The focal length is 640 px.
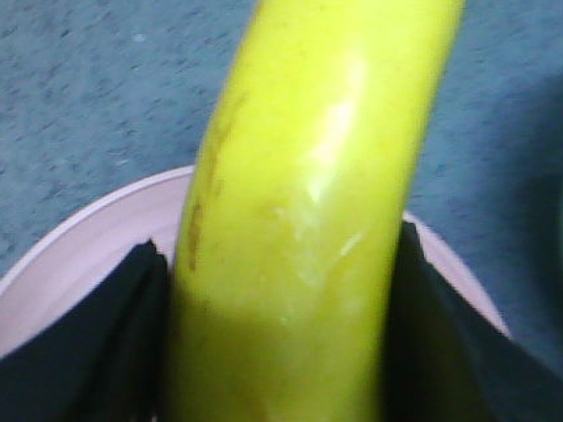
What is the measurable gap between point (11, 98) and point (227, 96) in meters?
0.184

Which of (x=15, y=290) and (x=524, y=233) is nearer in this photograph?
(x=15, y=290)

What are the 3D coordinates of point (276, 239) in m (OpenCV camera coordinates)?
(-0.001, 0.004, 0.099)

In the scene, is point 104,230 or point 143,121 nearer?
point 104,230

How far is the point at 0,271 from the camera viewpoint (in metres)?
0.237

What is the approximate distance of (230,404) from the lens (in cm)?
10.1

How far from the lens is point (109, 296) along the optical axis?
3.91 inches

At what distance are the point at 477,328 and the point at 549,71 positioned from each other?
26.9 centimetres

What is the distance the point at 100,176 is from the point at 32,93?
47 mm

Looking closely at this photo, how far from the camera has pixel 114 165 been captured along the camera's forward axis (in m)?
0.260

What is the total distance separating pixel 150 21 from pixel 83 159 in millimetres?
76

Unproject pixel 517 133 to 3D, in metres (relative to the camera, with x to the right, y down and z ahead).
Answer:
(0.113, -0.037, 0.305)

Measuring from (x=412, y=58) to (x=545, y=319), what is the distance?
19.6cm

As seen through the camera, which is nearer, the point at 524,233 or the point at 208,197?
the point at 208,197

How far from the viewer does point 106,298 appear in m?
0.099

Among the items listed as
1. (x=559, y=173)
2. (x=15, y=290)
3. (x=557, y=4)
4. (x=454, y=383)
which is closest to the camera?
(x=454, y=383)

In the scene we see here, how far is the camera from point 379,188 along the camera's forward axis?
0.104 m

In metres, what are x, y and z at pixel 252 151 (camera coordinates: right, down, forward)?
(-0.005, -0.010, 0.103)

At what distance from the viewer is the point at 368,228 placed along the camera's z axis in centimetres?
10.3

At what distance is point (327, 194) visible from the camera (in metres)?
0.100

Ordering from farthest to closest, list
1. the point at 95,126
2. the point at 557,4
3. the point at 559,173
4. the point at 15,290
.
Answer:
the point at 557,4
the point at 559,173
the point at 95,126
the point at 15,290

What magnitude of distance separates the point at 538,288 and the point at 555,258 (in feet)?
0.058

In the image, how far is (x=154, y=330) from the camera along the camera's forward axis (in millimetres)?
109
